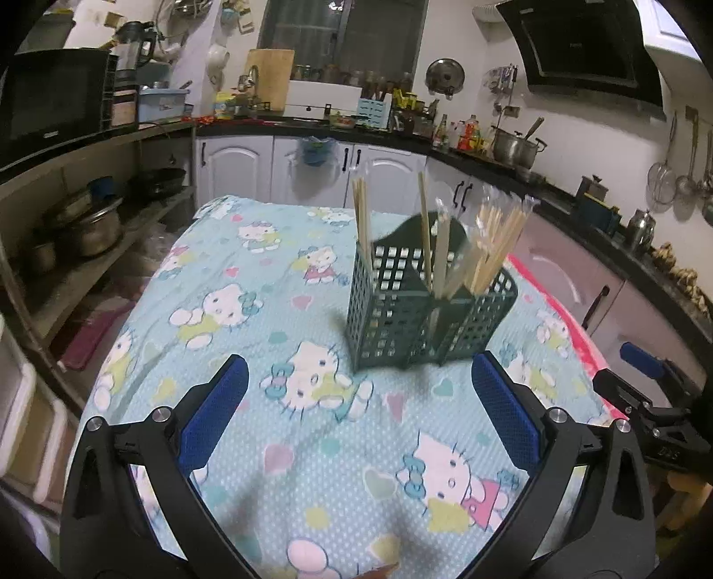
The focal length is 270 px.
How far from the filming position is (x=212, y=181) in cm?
125.5

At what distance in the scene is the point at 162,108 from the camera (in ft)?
2.523

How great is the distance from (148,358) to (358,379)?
24.1 cm

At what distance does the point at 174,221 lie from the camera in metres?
1.186

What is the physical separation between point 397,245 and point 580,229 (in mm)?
559

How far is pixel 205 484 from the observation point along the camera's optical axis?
0.497 feet

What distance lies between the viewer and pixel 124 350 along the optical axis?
232 millimetres

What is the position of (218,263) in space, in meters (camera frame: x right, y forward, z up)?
(-0.228, 0.414, 0.033)

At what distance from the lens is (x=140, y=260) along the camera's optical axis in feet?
2.803

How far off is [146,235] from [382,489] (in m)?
1.153

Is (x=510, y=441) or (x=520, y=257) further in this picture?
(x=520, y=257)

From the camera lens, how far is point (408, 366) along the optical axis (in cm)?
30.5

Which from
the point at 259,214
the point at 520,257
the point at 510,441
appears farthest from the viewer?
the point at 520,257

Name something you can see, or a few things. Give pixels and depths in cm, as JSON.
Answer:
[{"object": "blue cartoon-print cloth", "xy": [250, 285], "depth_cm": 38.3}]

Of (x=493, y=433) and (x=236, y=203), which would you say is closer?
(x=493, y=433)

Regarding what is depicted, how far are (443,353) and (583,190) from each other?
104.2 centimetres

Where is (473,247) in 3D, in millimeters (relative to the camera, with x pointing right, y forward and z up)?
(89, 193, 27)

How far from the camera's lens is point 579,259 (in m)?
0.521
